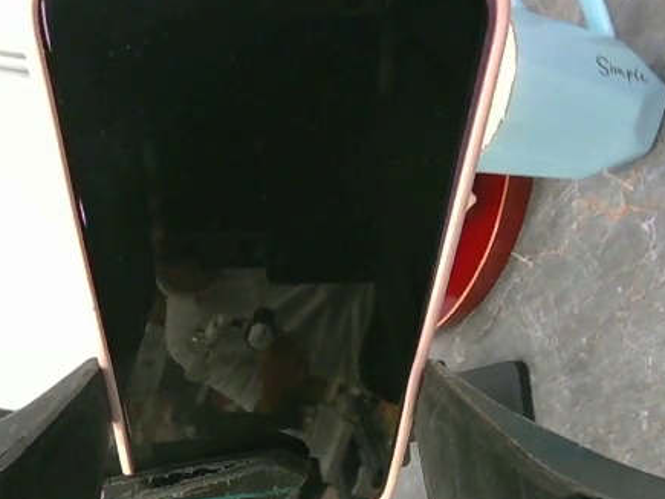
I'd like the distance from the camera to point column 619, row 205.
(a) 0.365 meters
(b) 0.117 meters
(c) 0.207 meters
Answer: a
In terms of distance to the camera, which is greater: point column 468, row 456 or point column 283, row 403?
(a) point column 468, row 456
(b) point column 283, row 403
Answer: b
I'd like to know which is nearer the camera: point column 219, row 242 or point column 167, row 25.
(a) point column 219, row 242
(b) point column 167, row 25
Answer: b
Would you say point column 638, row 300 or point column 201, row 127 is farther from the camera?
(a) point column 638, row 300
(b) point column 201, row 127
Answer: a
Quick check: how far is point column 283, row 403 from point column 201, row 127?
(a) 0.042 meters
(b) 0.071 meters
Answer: b
